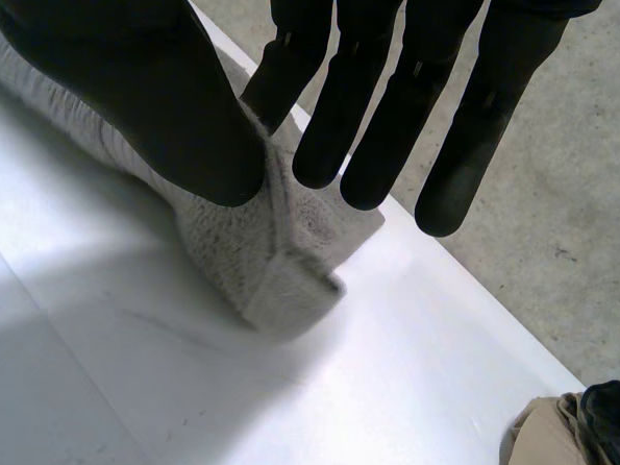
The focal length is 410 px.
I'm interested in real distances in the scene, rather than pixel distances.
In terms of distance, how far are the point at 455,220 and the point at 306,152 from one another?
0.052 meters

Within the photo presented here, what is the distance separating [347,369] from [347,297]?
64 millimetres

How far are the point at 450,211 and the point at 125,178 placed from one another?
15.3cm

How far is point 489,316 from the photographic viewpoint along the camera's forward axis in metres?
0.469

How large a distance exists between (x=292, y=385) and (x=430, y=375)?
0.123 m

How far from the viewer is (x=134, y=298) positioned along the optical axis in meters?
0.151

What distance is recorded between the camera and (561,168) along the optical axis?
528mm

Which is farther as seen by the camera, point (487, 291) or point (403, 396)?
point (487, 291)

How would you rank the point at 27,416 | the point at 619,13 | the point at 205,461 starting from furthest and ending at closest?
the point at 619,13, the point at 205,461, the point at 27,416

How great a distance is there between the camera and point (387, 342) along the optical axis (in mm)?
256

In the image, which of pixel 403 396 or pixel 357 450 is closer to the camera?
pixel 357 450

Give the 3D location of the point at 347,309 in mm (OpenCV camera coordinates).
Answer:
(23, 47, 254)

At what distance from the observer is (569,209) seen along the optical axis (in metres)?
0.531

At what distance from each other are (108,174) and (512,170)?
51.8 cm

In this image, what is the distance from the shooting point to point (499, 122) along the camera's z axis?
11.7 cm

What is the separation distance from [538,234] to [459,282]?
0.148 meters

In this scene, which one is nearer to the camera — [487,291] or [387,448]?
[387,448]

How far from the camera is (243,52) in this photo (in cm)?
68.6

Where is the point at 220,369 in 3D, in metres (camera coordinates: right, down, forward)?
(-0.033, 0.051, 0.154)

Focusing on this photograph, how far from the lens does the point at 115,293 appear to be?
0.147m

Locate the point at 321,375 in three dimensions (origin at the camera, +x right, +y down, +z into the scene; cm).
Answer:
(0.5, 6.6, 19.1)

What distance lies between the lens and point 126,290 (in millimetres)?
152

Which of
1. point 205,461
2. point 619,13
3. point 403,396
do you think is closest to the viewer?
point 205,461
